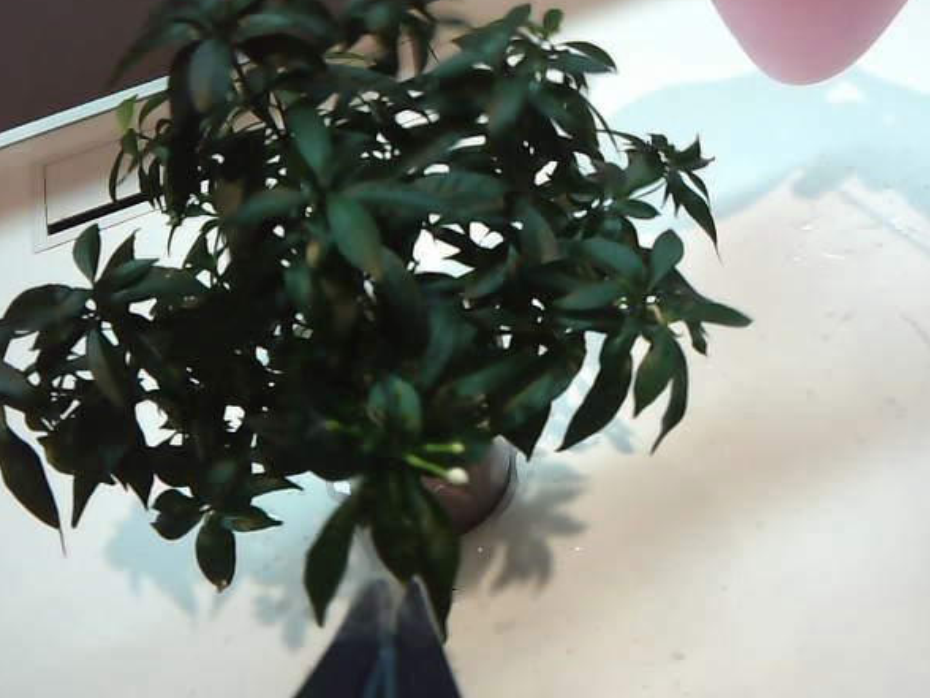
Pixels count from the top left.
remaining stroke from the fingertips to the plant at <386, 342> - 7.9 centimetres
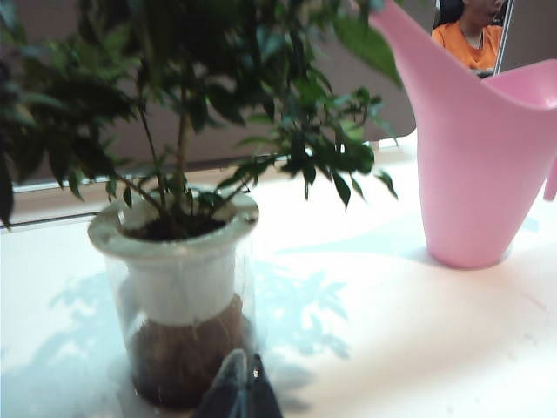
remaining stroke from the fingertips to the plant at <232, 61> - 10.8 centimetres
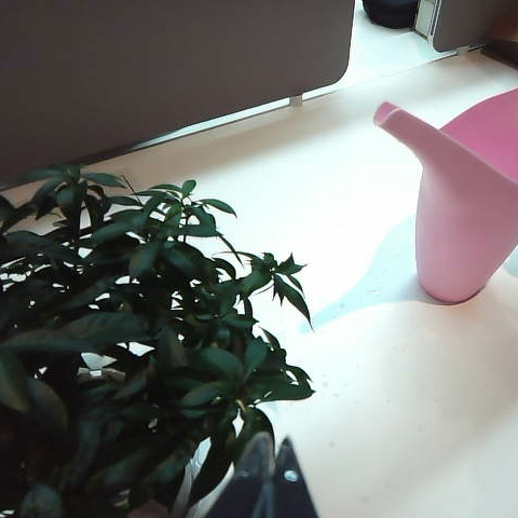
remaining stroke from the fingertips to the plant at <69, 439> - 4.3 centimetres
